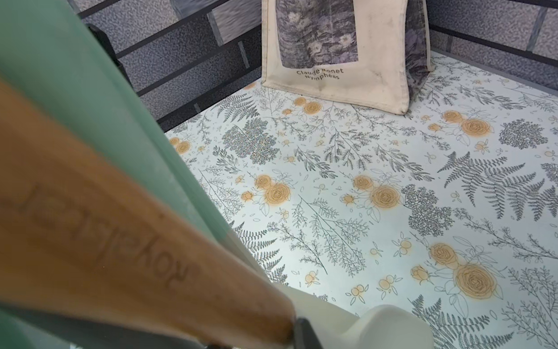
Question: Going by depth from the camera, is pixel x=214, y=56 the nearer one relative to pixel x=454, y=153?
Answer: no

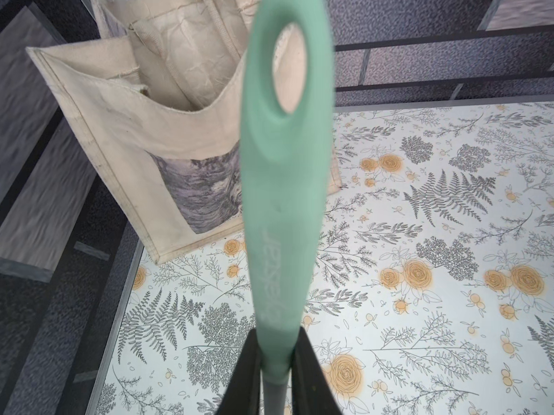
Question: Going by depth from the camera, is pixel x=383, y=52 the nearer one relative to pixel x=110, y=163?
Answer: no

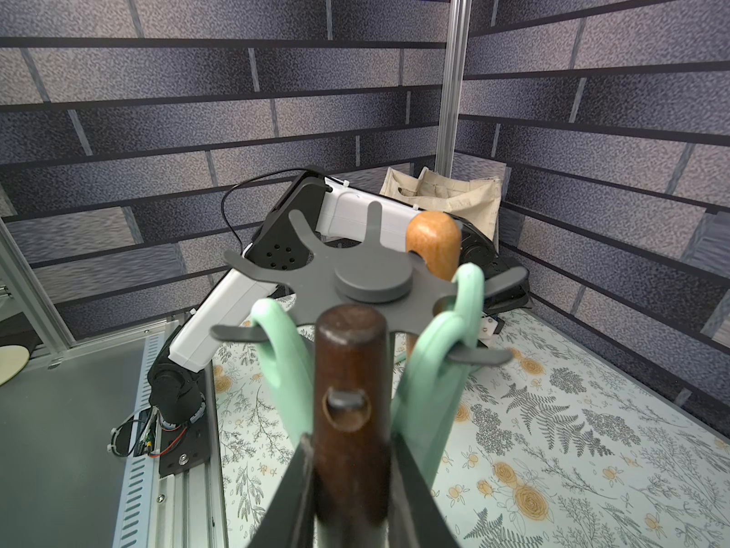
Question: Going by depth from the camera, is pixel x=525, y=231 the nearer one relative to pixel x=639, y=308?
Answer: no

